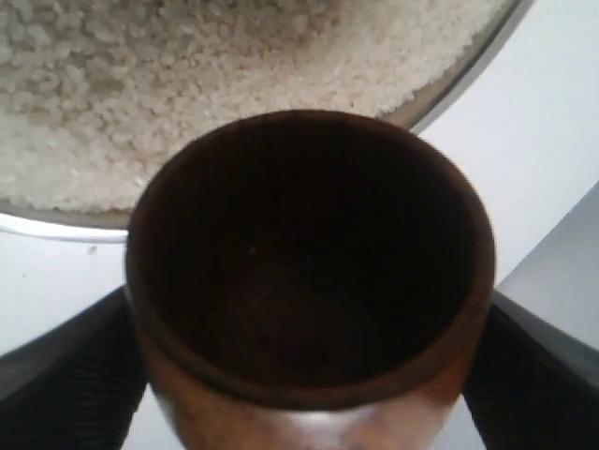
Give me the depth of the spot at pixel <299, 142>. Tell me briefly. Estimated at 111 millimetres.
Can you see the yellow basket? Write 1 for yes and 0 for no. 0
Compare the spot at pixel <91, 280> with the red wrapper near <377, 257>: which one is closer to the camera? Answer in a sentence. The camera can't see the red wrapper from here.
Please determine whether the spot at pixel <111, 77> is closer to the camera than the spot at pixel <154, 234>. Write 1 for yes and 0 for no. 0
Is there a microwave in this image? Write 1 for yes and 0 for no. 0
